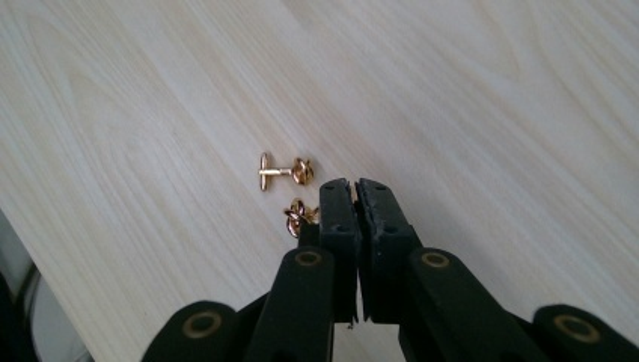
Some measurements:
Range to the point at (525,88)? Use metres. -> 0.15 m
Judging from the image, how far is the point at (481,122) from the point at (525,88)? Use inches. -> 1 in
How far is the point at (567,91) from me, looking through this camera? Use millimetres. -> 148 mm
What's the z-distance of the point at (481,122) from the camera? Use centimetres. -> 15 cm
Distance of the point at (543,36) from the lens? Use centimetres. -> 15 cm
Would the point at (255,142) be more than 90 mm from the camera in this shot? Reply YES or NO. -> YES
